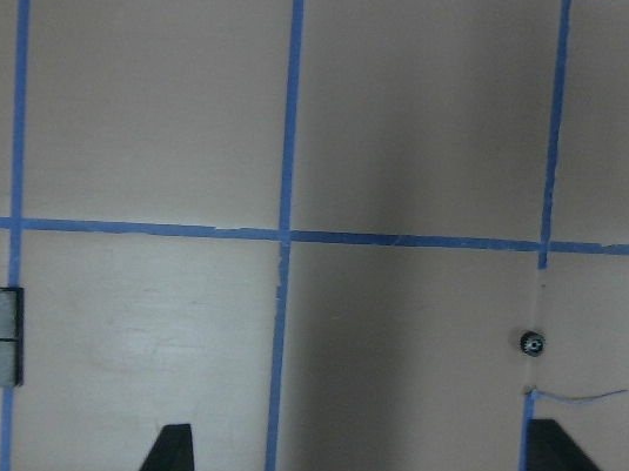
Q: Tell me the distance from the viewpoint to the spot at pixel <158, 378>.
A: ~499 millimetres.
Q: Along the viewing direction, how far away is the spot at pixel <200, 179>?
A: ~492 millimetres.
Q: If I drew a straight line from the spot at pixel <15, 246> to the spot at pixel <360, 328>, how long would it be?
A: ~320 millimetres.
